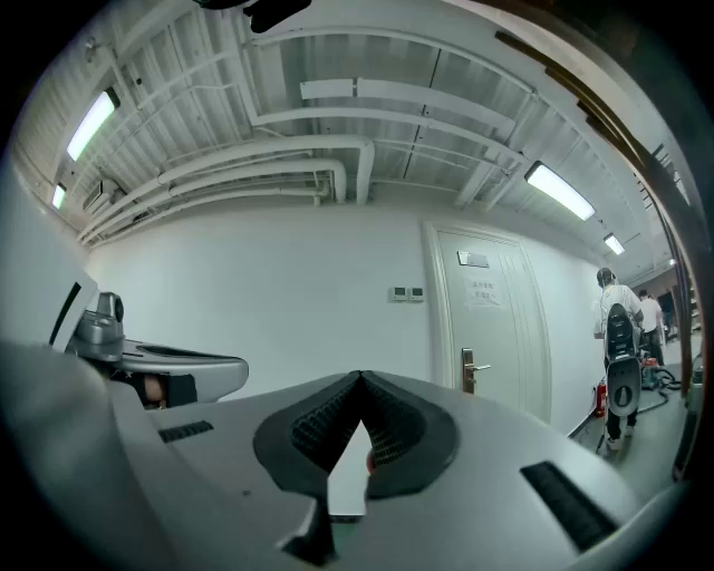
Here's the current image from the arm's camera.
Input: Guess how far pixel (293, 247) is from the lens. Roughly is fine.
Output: About 1.11 m.
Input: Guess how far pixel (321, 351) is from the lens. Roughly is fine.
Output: About 0.90 m.
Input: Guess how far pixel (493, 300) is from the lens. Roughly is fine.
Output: About 1.08 m.
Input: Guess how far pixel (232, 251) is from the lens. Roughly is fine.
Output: About 1.08 m.
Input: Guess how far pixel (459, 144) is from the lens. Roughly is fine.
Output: About 1.03 m.
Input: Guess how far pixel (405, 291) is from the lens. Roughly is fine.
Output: About 1.04 m.
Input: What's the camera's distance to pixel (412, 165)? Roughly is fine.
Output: About 1.30 m.
